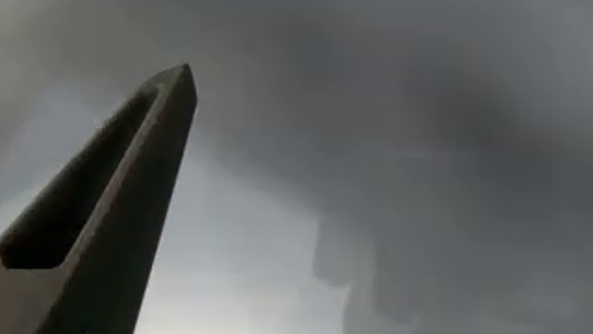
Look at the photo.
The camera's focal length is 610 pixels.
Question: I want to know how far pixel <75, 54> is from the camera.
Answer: 29.9 centimetres

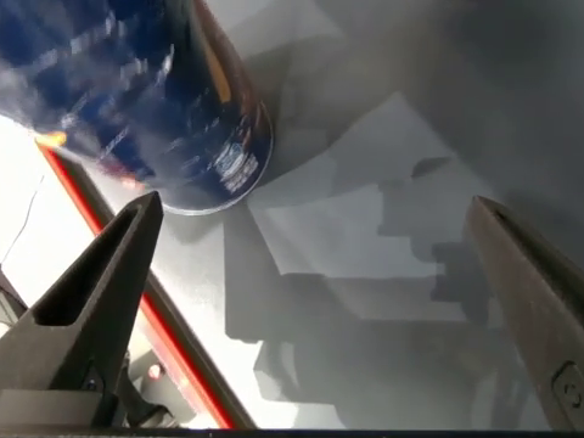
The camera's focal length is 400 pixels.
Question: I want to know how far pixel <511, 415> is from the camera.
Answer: 16.5 centimetres

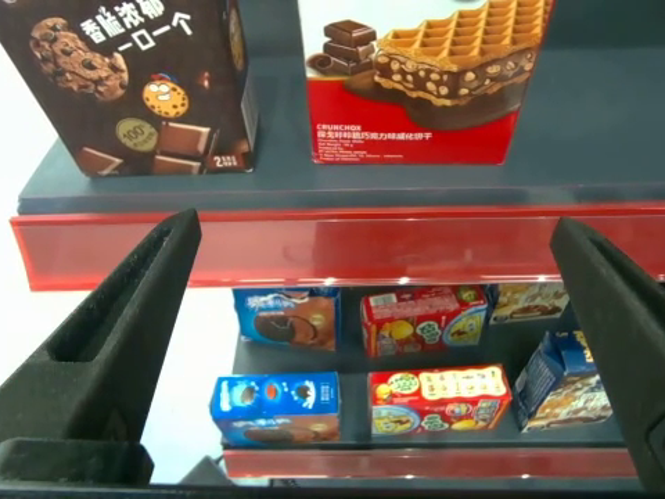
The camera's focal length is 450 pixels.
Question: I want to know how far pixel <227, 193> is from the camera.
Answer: 21.3 centimetres

